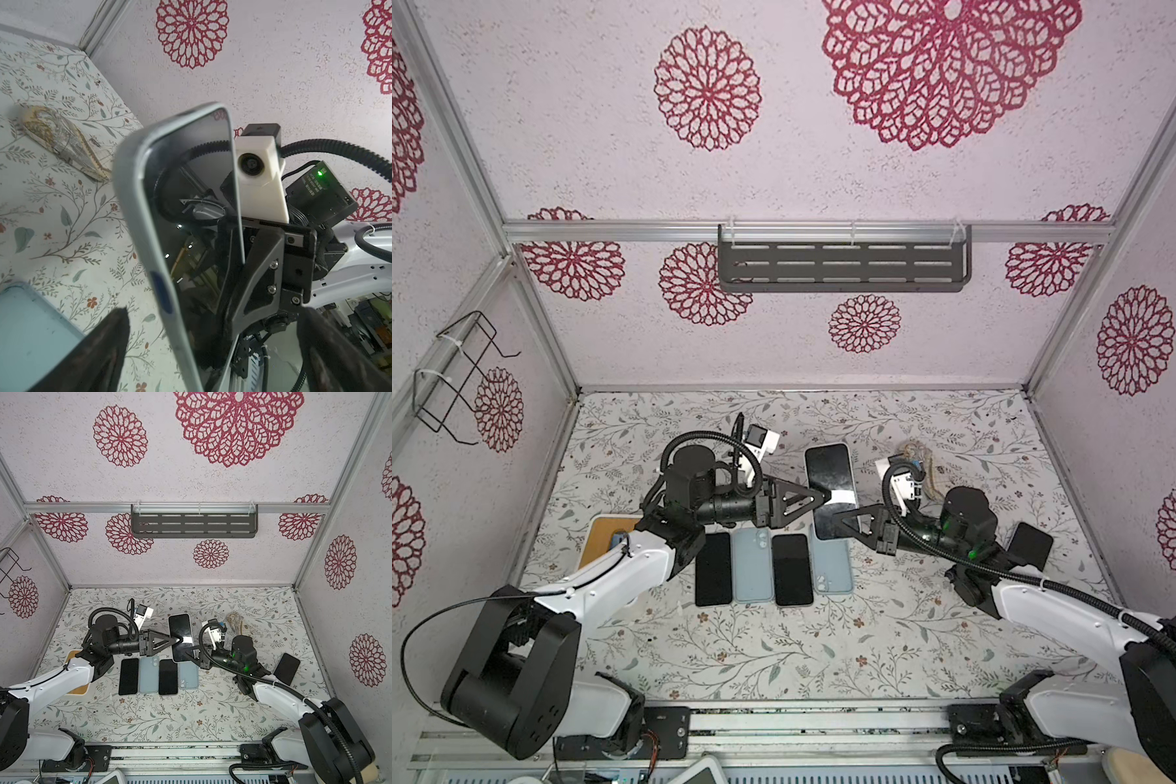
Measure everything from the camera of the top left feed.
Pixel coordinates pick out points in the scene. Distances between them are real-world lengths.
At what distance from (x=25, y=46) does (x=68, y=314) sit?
496 mm

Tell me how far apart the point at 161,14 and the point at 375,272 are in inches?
29.60

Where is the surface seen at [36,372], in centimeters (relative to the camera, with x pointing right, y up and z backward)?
(-15.2, -16.0, -22.9)

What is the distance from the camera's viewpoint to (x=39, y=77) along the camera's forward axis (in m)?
0.455

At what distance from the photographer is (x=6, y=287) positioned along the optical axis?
0.819 ft

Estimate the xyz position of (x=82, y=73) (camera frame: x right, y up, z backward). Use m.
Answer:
(-0.278, 0.286, -0.572)

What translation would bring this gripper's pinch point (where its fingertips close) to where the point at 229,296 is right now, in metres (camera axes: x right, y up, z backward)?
(0.011, -0.007, -0.037)

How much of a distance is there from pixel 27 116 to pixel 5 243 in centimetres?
18.6

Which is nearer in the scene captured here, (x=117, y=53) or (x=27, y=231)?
(x=27, y=231)

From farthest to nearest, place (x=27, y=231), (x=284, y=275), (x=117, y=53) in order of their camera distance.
1. (x=117, y=53)
2. (x=27, y=231)
3. (x=284, y=275)

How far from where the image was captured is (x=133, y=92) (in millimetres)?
710

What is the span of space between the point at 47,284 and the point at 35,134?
21.4 cm

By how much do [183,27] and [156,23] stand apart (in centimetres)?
7.8

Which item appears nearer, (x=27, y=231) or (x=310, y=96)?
(x=27, y=231)

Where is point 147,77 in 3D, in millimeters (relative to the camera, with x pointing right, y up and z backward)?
(-144, 335, -681)

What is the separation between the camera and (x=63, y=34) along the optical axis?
60.5cm

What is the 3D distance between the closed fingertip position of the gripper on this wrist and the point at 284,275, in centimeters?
9.1

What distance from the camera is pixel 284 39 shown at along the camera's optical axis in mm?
543

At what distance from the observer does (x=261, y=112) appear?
2.044 ft

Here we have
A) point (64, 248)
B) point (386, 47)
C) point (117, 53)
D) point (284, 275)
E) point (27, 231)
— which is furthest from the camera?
point (117, 53)

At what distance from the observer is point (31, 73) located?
446 millimetres

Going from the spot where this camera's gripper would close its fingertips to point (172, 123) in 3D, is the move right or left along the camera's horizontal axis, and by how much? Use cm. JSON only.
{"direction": "left", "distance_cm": 1.7}

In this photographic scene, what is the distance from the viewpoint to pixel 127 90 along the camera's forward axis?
71.1cm

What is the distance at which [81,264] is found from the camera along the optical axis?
31.8 centimetres

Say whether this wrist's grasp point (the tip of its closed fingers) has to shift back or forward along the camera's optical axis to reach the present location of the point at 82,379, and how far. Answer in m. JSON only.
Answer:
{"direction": "back", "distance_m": 0.029}

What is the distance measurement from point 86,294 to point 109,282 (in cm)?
3.4

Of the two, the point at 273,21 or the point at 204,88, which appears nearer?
the point at 273,21
